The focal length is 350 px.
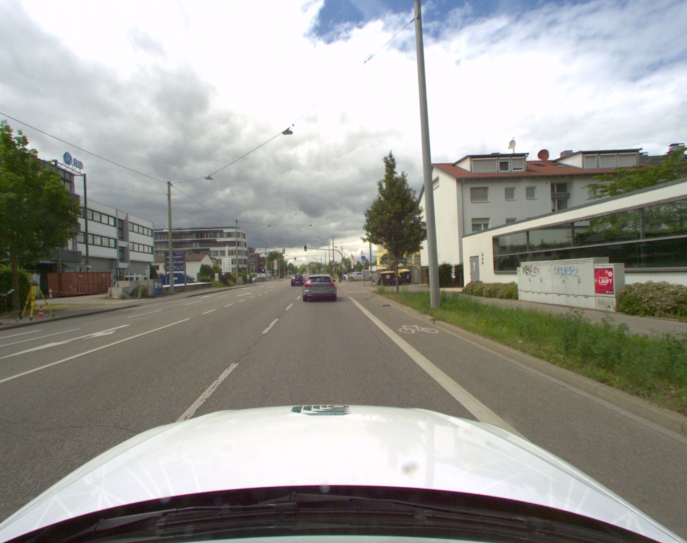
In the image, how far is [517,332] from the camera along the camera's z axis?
7556 millimetres

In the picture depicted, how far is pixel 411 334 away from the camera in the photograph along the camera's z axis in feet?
27.6

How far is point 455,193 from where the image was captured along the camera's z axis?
32.4 m

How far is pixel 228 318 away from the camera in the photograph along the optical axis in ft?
38.2

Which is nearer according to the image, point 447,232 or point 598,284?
point 598,284

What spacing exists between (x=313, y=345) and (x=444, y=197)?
30797 millimetres

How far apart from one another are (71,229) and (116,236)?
42.9 metres

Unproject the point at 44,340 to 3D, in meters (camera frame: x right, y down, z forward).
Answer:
(-7.44, 1.69, 8.18)

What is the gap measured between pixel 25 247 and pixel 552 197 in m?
38.3

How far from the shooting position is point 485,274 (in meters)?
22.6

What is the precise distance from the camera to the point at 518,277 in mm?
16003

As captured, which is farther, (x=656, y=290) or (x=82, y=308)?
(x=82, y=308)

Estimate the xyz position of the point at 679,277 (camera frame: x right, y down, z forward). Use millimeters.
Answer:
(9814, 168, 11205)

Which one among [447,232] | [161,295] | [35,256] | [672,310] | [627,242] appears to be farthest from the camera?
[447,232]

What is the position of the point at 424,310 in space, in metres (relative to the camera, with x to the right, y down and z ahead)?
(2.70, 1.29, 12.23)

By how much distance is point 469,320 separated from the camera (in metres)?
9.60

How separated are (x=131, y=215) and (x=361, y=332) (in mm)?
65597

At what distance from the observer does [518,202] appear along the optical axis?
32.2 m

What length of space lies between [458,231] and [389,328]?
24.6 m

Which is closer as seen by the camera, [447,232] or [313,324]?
[313,324]

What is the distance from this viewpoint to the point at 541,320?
891 cm

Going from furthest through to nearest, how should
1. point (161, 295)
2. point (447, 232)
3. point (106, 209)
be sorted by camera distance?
point (106, 209) → point (447, 232) → point (161, 295)

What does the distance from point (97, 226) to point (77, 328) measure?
162 feet
